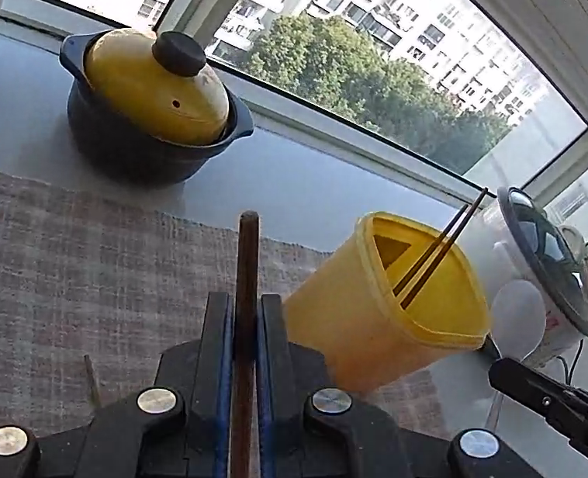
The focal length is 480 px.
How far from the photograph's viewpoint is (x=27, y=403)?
257 millimetres

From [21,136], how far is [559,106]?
37.68 inches

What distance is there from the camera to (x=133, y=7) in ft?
1.66

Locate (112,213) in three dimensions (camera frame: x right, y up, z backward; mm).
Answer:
(-155, 21, -389)

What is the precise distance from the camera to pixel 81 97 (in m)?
0.36

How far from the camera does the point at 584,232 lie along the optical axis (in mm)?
1431

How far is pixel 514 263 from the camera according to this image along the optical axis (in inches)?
22.74

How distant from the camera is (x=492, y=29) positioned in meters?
0.66

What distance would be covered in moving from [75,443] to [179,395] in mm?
20

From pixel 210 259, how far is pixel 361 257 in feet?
0.51

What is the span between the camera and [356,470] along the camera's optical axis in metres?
0.07

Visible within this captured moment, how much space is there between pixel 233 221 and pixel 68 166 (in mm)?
176

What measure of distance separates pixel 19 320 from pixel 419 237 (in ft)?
1.09

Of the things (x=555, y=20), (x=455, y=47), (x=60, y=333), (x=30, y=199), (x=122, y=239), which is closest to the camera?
(x=60, y=333)

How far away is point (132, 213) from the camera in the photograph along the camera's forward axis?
0.40 metres

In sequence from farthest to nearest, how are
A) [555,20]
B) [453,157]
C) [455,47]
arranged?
[453,157] > [455,47] > [555,20]

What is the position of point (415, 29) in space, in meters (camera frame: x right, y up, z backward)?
(0.184, 0.300, -0.636)

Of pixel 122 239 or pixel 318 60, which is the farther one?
pixel 318 60

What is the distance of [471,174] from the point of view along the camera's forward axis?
3.189 ft

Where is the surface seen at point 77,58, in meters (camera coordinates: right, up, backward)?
(-0.183, 0.151, -0.356)

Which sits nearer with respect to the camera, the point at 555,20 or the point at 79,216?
the point at 79,216

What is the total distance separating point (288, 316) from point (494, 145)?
2.311ft

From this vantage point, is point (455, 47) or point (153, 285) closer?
point (153, 285)
